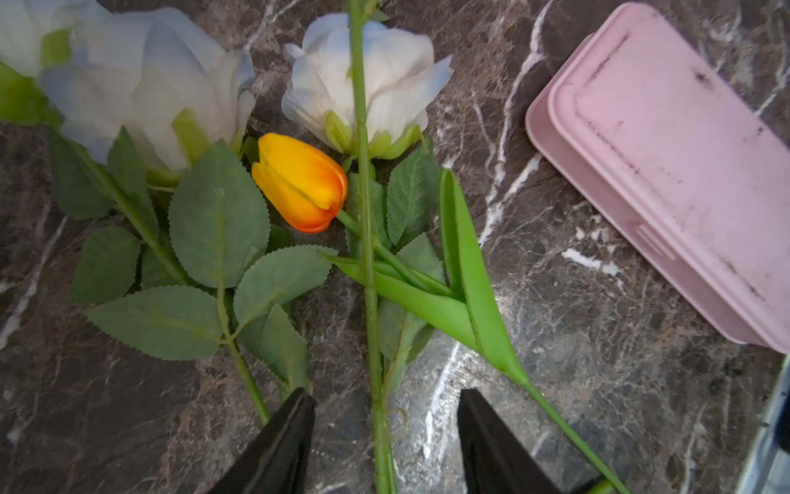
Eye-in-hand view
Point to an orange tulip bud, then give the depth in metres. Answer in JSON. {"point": [300, 181], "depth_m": 0.12}
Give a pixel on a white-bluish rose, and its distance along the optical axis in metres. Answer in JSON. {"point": [368, 77], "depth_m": 0.12}
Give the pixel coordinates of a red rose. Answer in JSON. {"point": null}
